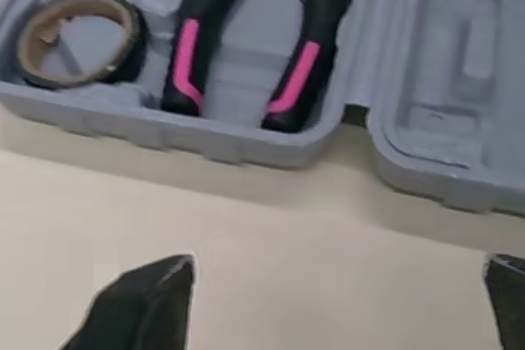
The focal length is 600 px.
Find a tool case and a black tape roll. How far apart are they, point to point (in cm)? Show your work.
Tool case: at (466, 26), depth: about 20.1 cm
Black tape roll: at (37, 40), depth: about 20.0 cm
Gap across the image: about 14.5 cm
Depth gap = 20.1 - 20.0 = 0.1 cm
Distance = sqrt(gap across the image^2 + depth gap^2) = sqrt(14.5^2 + 0.1^2) = 14.5 cm
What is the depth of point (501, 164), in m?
0.181
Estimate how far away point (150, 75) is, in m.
0.202
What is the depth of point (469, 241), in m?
0.178
